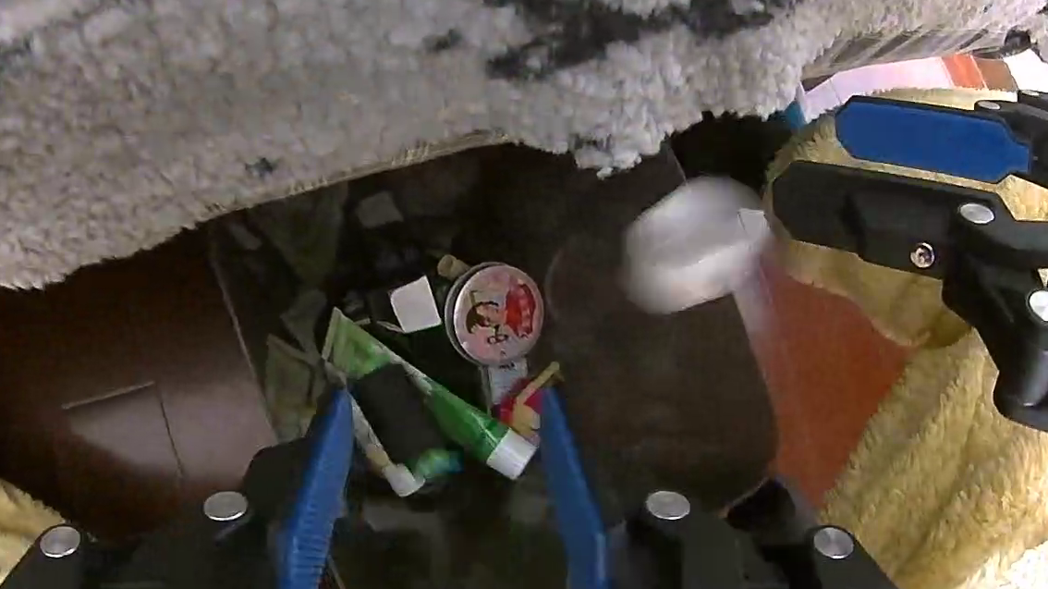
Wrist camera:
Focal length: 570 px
Is the round printed lid too wide relative to a 20 centimetres gripper opening? Answer yes or no.
No
In the photo, compared with the round printed lid, is the green tube down or up?
Down
